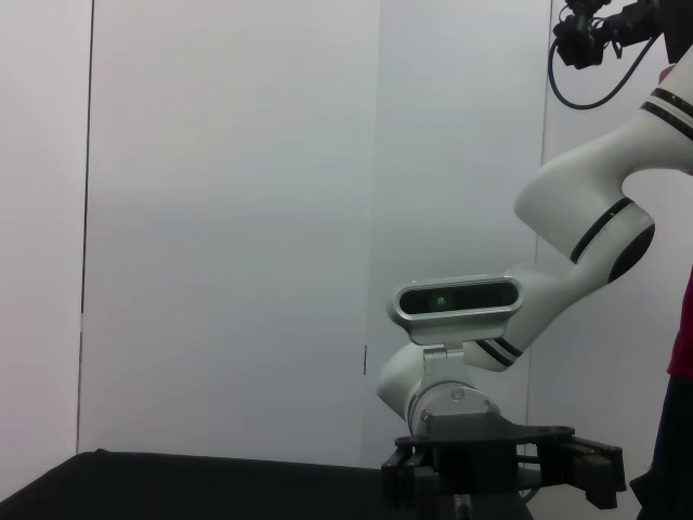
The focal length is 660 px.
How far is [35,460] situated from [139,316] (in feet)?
0.701

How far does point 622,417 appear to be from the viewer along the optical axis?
36.52 inches

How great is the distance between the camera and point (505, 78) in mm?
905

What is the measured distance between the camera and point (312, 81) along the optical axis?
89.8 centimetres

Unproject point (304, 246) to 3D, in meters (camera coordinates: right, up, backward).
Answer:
(-0.047, 0.023, -0.902)

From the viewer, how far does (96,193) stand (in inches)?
35.18

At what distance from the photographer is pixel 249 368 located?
0.903 metres

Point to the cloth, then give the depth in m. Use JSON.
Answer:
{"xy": [164, 489], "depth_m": 0.782}

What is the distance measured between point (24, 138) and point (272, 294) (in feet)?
1.163

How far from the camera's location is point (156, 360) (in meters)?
0.900

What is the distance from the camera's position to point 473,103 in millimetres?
904

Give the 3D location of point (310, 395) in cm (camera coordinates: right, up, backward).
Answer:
(-4.0, -18.3, -90.5)

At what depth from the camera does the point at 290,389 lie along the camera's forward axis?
904 millimetres

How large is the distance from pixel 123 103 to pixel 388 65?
359 mm

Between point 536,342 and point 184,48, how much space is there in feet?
2.055
